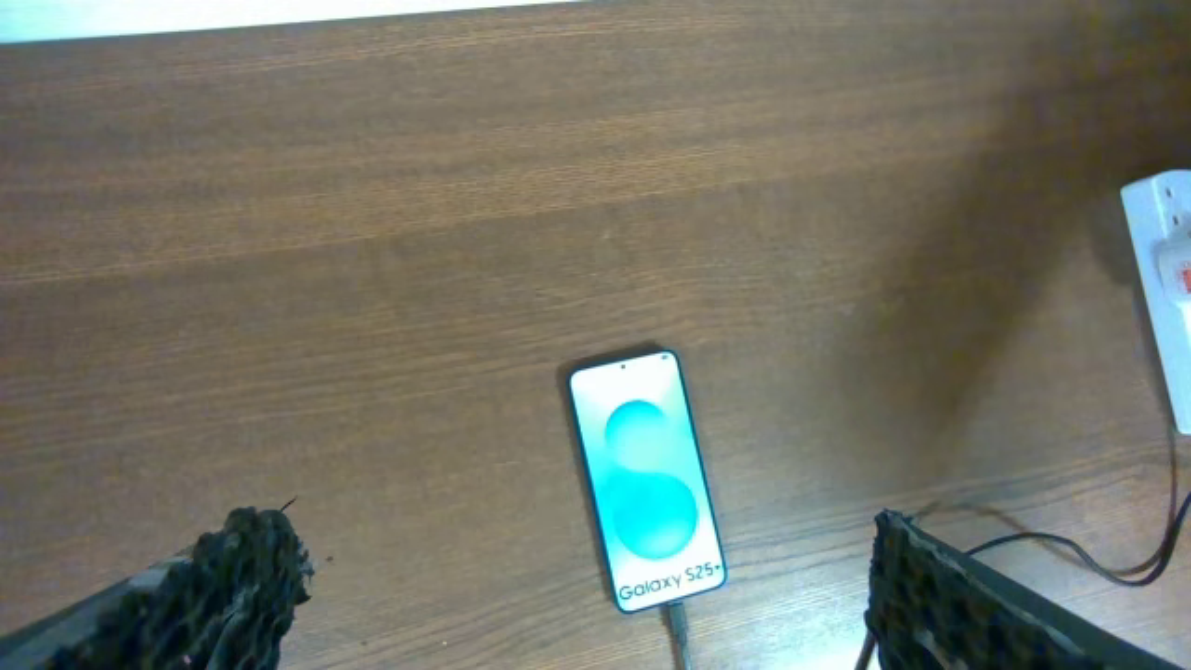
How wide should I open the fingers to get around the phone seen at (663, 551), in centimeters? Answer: 7.3 centimeters
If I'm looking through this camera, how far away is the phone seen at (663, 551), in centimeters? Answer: 38.5 centimeters
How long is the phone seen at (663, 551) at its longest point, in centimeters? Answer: 15.5 centimeters
